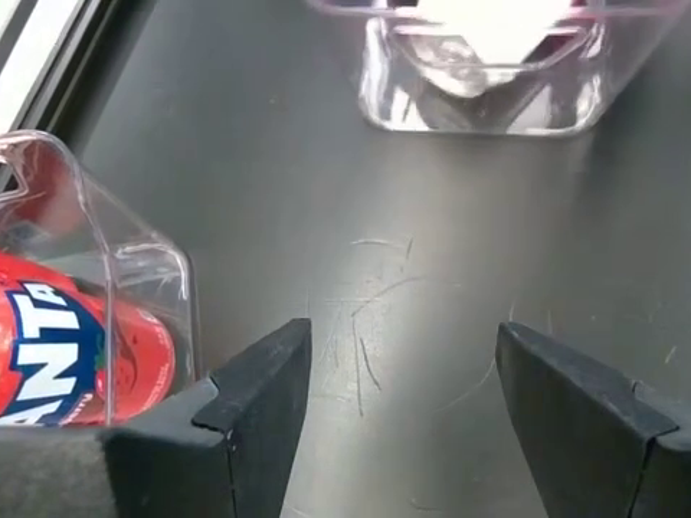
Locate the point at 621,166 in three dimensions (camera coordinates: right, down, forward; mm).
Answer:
(155, -52, 254)

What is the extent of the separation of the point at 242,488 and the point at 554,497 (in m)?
0.054

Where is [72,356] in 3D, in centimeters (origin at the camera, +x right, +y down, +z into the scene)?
(-10.3, 3.7, 17.8)

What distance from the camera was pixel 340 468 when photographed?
238 millimetres

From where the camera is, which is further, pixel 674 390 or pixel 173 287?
pixel 173 287

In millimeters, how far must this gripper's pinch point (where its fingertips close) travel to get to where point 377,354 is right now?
146

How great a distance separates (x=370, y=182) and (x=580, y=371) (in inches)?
8.57

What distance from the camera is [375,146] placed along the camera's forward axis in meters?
0.288

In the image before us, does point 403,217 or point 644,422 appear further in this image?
point 403,217

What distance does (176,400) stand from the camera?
67mm

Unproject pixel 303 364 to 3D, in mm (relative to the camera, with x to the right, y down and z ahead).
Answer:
(-9, 21, 95)

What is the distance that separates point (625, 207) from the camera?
0.810ft

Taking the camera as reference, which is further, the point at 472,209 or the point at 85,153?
the point at 85,153

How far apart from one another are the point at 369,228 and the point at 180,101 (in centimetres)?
16.6

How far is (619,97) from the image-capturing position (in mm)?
266

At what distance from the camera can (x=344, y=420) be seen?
24.5 cm

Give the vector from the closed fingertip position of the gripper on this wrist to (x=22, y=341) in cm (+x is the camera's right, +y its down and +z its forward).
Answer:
(-12.3, 0.8, 5.0)

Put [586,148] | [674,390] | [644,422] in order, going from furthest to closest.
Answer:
[586,148] > [674,390] > [644,422]

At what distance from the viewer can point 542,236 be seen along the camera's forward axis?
25.2 cm

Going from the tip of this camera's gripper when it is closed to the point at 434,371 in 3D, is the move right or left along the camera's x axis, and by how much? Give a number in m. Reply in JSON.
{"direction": "right", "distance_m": 0.032}

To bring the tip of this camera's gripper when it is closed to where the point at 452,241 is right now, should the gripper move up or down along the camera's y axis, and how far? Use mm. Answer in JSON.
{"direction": "up", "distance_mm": 30}

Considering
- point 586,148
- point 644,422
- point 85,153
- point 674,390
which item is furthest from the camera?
point 85,153

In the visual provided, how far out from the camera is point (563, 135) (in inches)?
10.49

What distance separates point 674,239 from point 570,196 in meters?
0.056

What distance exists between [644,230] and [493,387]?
11.7 cm

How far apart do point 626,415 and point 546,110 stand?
234 mm

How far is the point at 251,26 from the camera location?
335 mm
